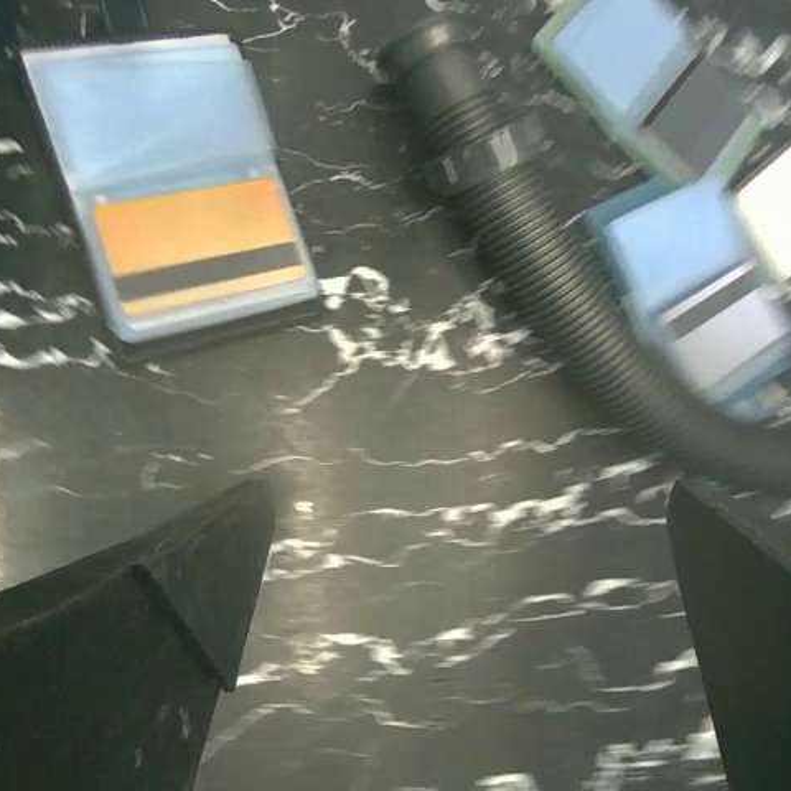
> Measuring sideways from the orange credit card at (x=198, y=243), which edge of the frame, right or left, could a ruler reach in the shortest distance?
left
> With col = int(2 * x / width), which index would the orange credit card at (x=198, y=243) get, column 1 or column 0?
column 0
